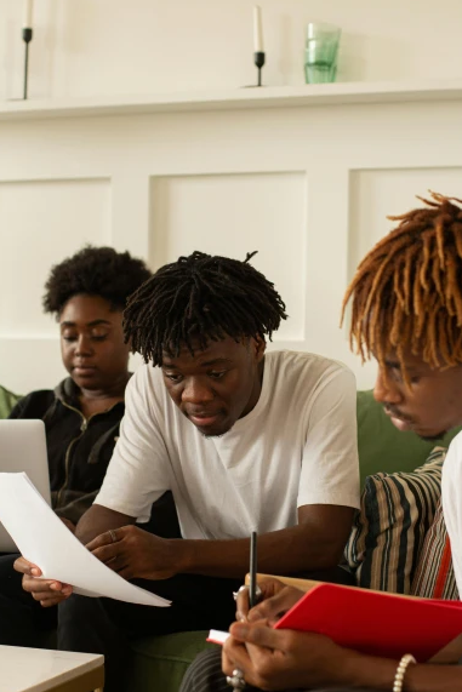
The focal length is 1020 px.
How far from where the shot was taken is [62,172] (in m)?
2.94

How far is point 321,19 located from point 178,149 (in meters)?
0.52

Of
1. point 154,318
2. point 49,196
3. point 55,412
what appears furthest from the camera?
point 49,196

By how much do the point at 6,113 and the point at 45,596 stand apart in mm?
1677

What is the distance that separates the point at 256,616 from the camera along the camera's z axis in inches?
49.4

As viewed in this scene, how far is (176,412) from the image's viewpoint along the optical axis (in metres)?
1.89

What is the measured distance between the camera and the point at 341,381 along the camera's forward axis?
1.85 metres

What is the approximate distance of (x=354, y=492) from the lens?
1779 mm

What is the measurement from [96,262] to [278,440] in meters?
0.89

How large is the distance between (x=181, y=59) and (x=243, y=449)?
1393 millimetres

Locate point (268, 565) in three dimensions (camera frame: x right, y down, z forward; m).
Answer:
(0.06, 0.37, 1.70)

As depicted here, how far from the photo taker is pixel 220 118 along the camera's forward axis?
2.78m

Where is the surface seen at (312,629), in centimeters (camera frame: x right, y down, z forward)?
(9, 32, 115)

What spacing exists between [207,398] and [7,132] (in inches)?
62.1

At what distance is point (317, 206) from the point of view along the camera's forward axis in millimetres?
2676

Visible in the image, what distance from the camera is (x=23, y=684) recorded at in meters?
1.30

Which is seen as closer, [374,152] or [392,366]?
[392,366]

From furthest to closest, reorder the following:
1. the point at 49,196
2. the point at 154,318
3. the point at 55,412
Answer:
the point at 49,196 → the point at 55,412 → the point at 154,318

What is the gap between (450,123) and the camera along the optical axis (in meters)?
2.59

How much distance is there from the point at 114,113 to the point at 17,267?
53 centimetres

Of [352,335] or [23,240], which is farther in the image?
[23,240]

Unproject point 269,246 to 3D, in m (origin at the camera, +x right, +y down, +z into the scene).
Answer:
(0.10, -0.27, 2.74)

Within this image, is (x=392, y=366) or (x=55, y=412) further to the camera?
(x=55, y=412)
